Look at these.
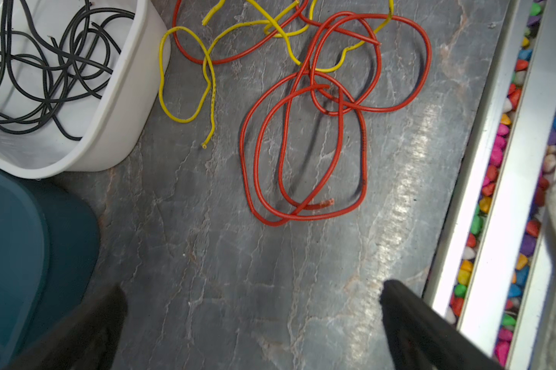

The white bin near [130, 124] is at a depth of 8.0 in.
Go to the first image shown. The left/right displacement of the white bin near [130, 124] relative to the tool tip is 3.5 in left.
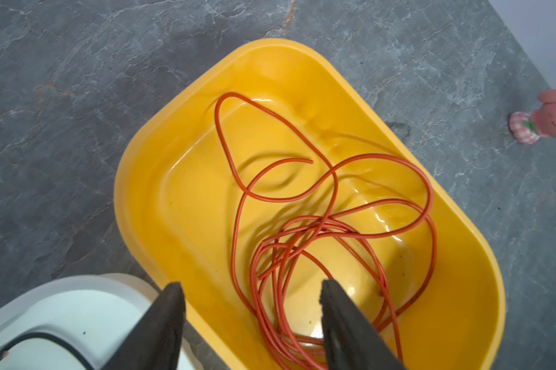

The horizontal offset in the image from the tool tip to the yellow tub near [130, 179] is 2.4 in left.
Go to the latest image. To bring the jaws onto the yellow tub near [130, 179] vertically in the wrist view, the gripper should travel 0.5 in up.
